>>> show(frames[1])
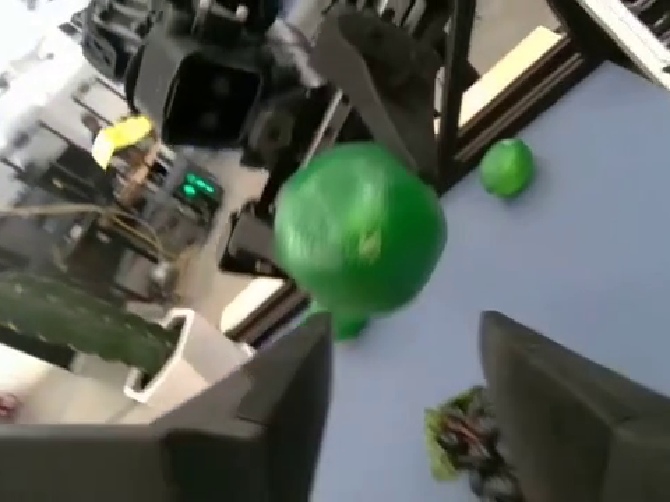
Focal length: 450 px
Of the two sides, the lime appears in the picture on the right.
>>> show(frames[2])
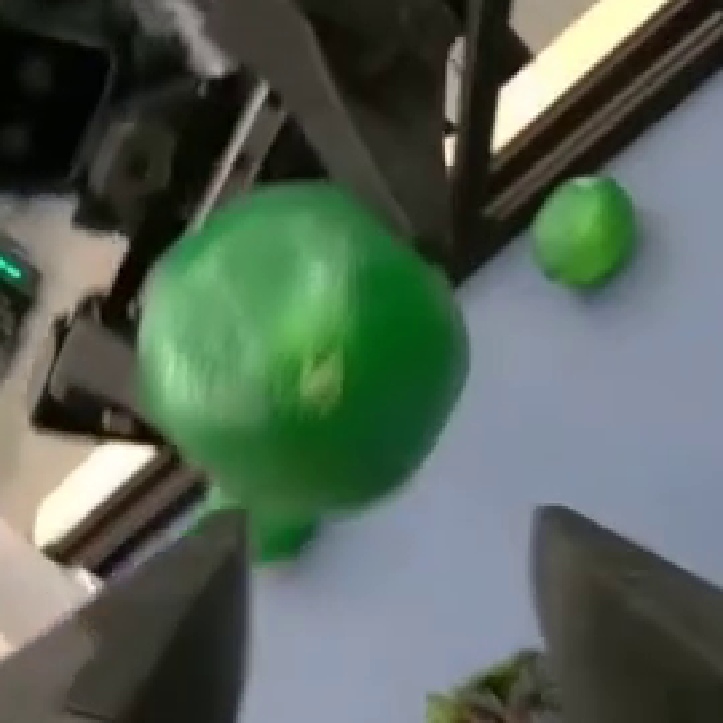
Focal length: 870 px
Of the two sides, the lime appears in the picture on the right.
